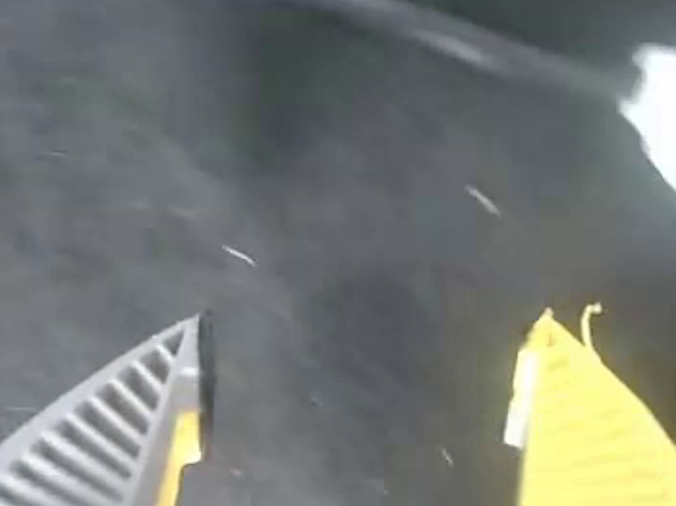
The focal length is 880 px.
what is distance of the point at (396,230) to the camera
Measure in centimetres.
15 cm
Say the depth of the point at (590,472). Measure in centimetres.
10 cm
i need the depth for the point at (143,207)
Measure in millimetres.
143 mm
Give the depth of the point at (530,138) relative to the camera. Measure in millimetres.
143 mm
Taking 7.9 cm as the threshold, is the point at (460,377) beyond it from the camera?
Yes
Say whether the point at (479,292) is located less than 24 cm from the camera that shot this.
Yes
